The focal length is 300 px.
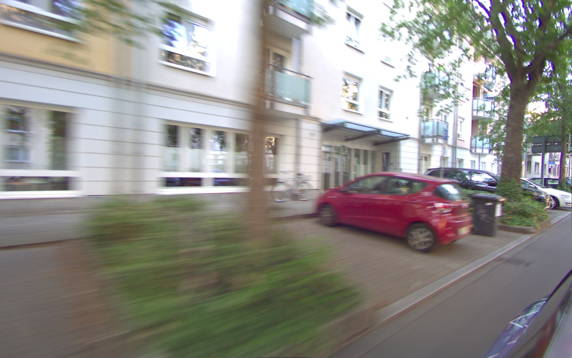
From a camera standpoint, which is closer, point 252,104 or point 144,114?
point 252,104

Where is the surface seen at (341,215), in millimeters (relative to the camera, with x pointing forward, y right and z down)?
(7253, 1455, 948)

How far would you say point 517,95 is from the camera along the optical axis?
9.36m

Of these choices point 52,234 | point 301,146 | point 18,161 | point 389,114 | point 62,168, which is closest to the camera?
point 52,234

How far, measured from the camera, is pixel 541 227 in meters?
8.49

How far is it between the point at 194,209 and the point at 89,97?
4467mm

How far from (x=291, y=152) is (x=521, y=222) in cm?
731

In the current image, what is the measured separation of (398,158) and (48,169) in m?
15.2

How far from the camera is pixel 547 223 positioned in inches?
352

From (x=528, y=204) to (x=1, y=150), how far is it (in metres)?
13.4

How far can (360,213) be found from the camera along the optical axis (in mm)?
6829

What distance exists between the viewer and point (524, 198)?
9149mm

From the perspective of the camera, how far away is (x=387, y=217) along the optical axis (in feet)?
20.9

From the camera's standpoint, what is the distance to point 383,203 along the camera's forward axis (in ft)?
21.1

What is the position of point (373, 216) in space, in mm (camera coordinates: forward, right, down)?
(6605, 2045, 878)

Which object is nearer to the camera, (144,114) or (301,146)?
(144,114)

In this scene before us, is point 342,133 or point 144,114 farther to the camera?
point 342,133

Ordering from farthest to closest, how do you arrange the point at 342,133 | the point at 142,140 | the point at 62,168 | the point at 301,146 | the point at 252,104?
the point at 342,133, the point at 301,146, the point at 142,140, the point at 62,168, the point at 252,104

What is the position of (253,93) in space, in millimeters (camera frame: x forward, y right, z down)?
(2905, -281, -777)

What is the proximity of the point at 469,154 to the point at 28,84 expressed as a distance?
26.3 metres

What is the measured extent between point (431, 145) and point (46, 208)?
19.3m

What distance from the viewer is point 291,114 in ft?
34.4

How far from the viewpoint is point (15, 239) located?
462 centimetres
